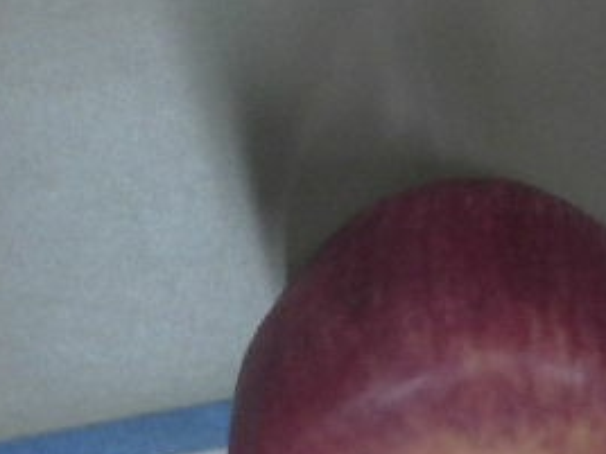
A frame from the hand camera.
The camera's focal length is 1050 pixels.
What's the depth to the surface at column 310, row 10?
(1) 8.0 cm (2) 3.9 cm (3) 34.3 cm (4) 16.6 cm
(4)
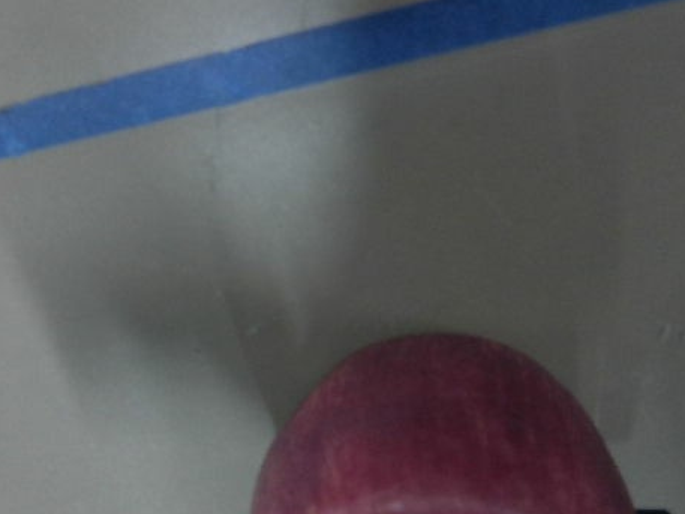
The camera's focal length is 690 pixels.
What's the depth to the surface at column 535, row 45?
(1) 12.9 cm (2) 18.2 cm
(1)
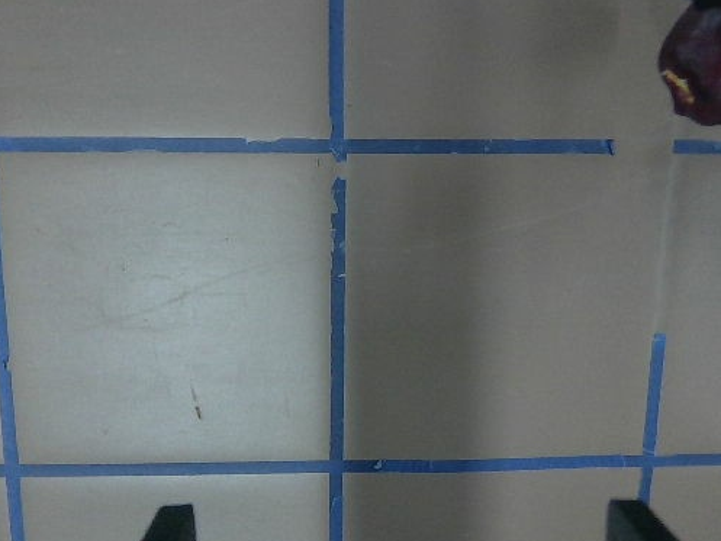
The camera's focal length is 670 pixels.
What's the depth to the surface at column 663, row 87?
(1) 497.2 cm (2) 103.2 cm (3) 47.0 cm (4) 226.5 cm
(3)
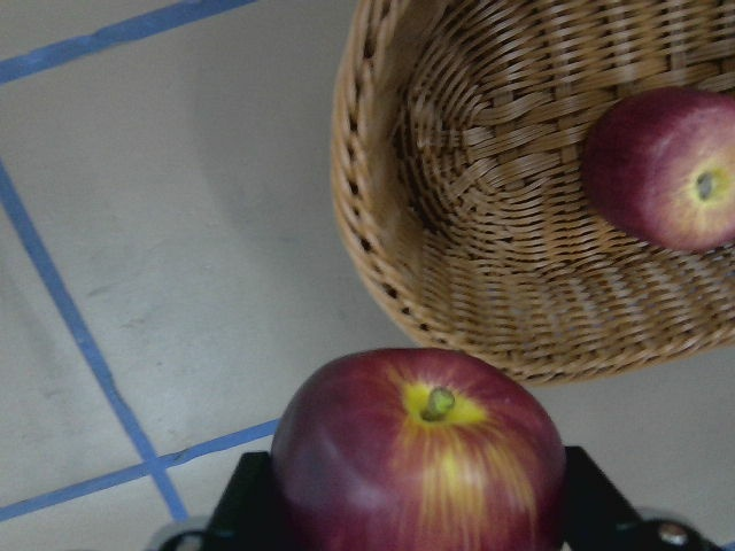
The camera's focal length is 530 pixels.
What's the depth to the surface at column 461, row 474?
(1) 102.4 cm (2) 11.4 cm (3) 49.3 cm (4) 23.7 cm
(2)
